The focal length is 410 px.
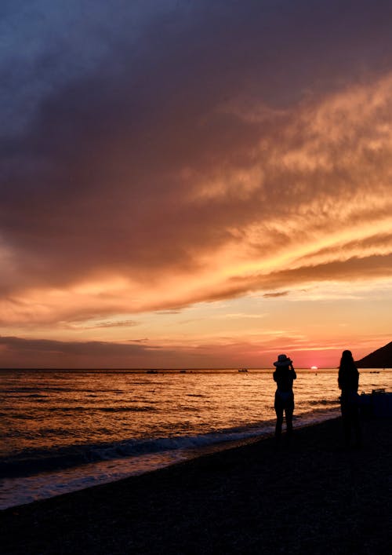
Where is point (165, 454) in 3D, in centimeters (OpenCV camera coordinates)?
(-122, 696, 1620)

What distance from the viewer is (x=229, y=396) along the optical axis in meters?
46.4

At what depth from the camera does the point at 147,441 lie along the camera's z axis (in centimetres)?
1830

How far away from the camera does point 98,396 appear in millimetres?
49875

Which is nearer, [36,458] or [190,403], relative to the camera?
[36,458]

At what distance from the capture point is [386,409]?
20.3 metres

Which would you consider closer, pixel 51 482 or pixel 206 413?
pixel 51 482

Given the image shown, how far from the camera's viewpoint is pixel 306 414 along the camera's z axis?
93.7 feet

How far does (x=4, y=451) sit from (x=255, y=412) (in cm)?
1866

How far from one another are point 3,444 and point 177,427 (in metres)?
8.90

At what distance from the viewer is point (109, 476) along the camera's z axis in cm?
1248

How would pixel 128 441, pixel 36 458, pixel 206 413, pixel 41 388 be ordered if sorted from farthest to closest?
pixel 41 388, pixel 206 413, pixel 128 441, pixel 36 458

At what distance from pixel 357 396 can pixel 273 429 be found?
9.46 metres

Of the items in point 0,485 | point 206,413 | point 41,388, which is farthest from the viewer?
point 41,388

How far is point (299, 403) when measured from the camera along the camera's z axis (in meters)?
38.0

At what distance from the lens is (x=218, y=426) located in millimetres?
23281

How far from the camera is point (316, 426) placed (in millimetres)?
20172

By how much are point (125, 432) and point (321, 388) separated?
48.7m

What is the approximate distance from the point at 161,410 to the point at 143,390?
32.1 metres

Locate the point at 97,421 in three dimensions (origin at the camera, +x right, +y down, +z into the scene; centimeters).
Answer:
(-639, 932, 2667)

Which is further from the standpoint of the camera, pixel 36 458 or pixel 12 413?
pixel 12 413

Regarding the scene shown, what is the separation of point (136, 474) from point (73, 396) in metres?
41.0

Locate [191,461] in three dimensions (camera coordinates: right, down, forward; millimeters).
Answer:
(-139, 5953, 13266)
